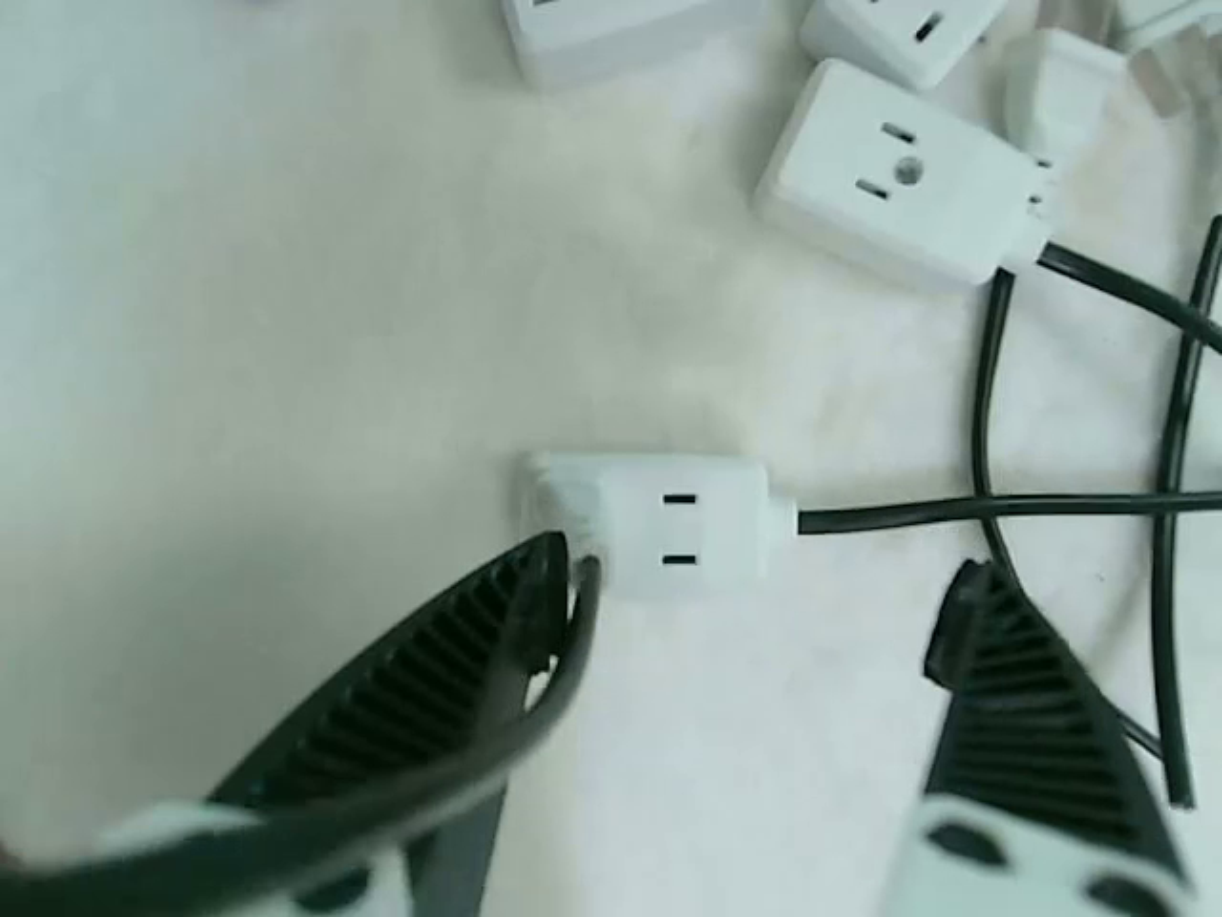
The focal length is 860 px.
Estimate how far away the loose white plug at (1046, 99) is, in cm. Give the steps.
Physical span ≈ 2.2 cm
Endpoints: (1005, 80), (1100, 124)
Apparent span = √((1100 − 1005)² + (124 − 80)²) = 105 px
Depth = focal length × physical span / apparent span = 860 × 2.2 / 105 = 18.0 cm
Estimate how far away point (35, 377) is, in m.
0.177
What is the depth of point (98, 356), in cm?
17.8
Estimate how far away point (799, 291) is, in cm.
18.7
